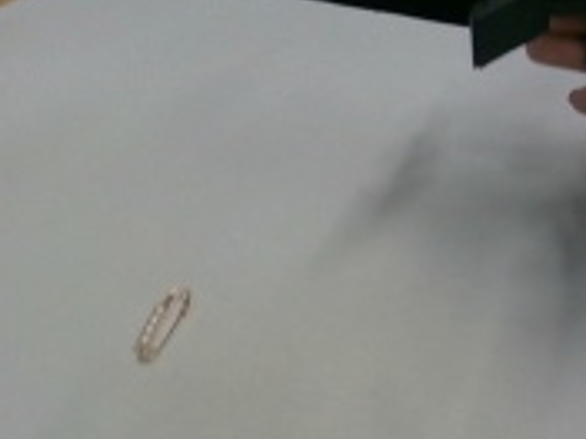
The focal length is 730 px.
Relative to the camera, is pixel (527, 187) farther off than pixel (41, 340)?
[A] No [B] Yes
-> [B]
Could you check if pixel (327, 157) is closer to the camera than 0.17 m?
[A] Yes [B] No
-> [B]
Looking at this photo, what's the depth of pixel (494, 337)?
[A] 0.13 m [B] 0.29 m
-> [B]
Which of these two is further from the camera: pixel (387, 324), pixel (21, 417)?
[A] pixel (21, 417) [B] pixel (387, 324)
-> [B]
